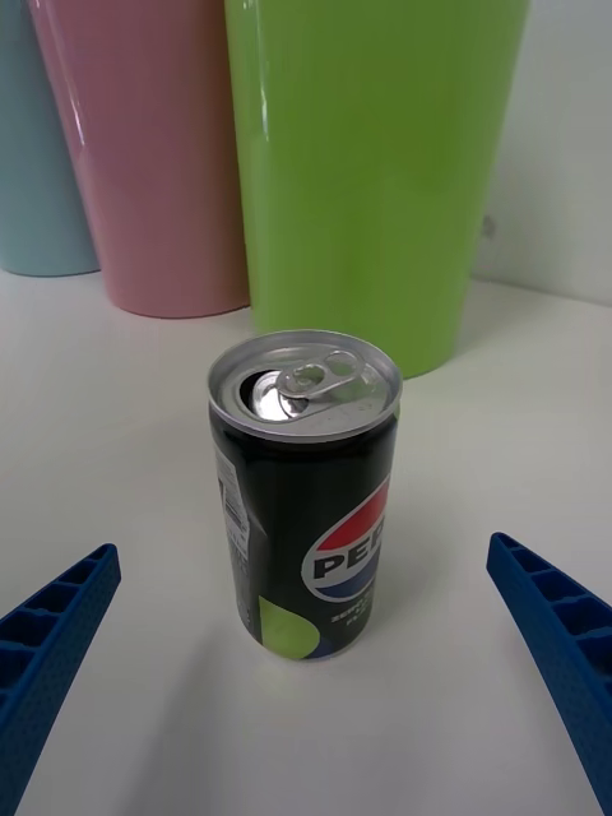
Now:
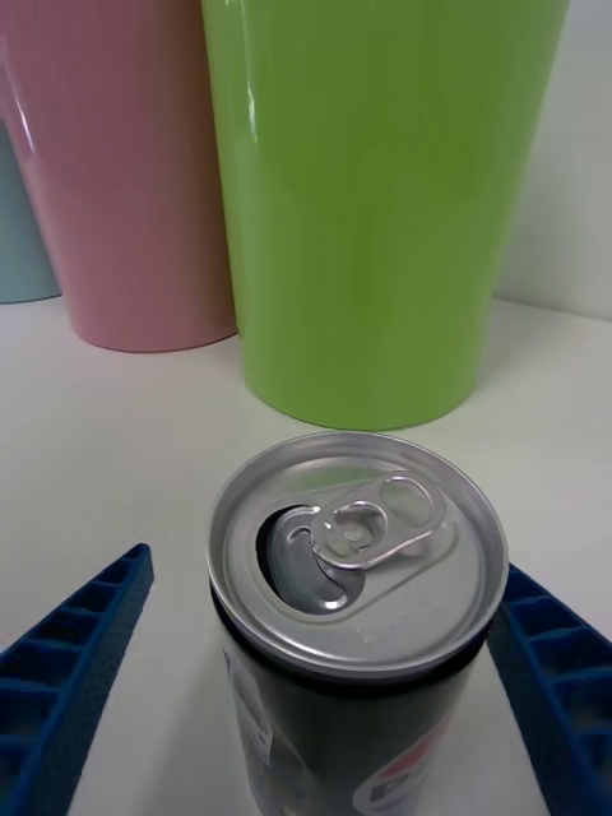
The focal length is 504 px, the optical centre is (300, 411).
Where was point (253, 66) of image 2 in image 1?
[263, 75]
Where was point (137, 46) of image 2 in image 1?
[172, 56]
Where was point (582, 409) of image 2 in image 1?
[547, 373]
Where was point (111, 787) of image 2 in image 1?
[137, 610]
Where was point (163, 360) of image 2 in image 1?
[186, 325]
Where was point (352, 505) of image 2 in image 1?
[305, 367]
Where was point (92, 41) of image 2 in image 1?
[136, 52]
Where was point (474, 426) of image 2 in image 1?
[450, 383]
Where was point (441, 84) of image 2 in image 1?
[411, 90]
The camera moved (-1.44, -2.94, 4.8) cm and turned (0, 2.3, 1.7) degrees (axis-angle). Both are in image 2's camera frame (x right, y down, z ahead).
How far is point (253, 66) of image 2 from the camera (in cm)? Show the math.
Same point in image 1: (263, 75)
Lens distortion: too large to triangulate
Depth: about 19.2 cm
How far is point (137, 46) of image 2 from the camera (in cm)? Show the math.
Same point in image 1: (172, 56)
Lens distortion: too large to triangulate
Depth: about 24.5 cm
